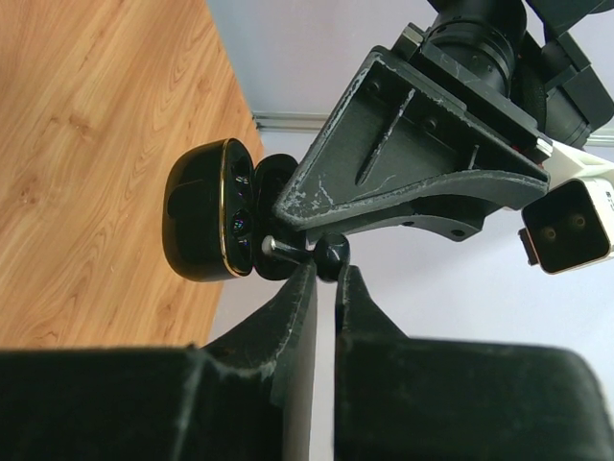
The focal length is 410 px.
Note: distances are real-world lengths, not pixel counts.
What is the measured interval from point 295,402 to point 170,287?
1.914ft

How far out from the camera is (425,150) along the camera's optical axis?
7.05 inches

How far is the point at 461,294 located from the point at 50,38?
2.180 feet

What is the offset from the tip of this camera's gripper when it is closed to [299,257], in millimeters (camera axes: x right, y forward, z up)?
(-8, 5, 7)

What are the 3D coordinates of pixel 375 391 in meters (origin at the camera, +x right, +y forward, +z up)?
(0.005, 0.032, -0.012)

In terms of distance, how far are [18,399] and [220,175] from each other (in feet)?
0.392

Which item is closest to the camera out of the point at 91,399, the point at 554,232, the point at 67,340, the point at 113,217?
the point at 91,399

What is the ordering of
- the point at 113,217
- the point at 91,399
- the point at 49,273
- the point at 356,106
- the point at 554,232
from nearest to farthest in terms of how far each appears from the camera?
the point at 91,399
the point at 356,106
the point at 554,232
the point at 49,273
the point at 113,217

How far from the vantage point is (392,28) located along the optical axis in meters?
0.694

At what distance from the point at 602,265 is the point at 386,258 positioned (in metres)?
0.388

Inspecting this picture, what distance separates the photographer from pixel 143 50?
51.2cm

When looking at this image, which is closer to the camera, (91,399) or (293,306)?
(91,399)

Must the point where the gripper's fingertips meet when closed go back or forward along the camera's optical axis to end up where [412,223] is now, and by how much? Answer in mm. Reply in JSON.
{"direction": "forward", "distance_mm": 64}

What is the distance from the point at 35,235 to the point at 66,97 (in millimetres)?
135

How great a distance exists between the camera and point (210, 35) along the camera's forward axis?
2.185 ft

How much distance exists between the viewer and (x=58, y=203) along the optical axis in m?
0.410

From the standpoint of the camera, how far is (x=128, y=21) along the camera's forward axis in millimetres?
481

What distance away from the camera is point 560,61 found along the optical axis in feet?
0.766

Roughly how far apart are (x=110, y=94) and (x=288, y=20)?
38.3cm

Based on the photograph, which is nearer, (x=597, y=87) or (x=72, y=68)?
(x=597, y=87)

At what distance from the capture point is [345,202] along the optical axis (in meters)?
0.161

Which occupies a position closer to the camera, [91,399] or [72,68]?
[91,399]

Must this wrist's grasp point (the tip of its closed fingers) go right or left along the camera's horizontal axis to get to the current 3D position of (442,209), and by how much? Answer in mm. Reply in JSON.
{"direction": "right", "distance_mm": 65}

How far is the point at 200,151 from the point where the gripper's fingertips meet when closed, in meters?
0.066

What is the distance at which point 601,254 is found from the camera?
186mm

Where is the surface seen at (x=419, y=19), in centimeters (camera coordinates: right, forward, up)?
(19.0, 67.1, 35.2)

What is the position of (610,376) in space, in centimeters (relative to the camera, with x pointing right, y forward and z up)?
(48.2, 61.3, -23.2)
